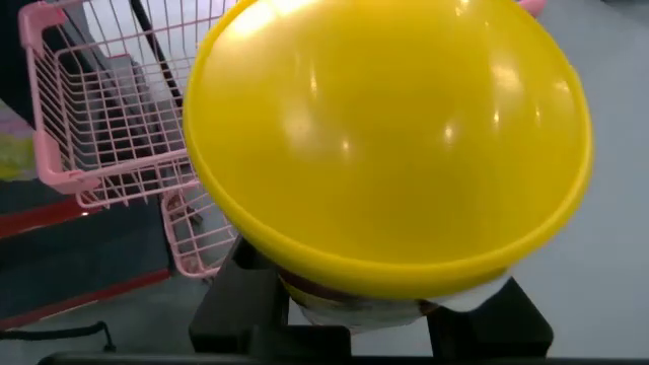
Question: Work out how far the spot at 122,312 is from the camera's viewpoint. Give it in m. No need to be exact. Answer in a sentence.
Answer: The range from the camera to the spot at 122,312 is 0.96 metres.

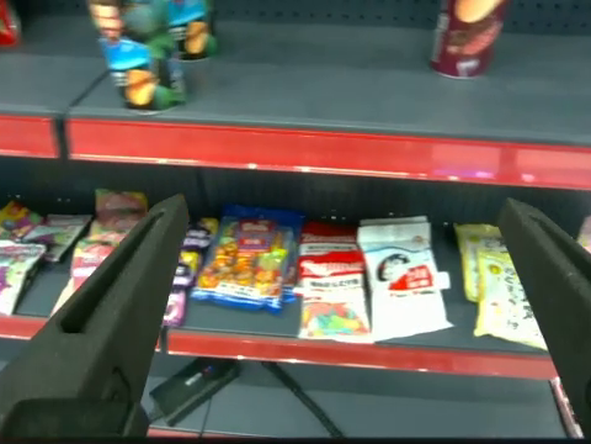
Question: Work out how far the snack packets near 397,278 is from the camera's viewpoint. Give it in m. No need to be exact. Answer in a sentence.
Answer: The range from the camera to the snack packets near 397,278 is 0.70 metres.

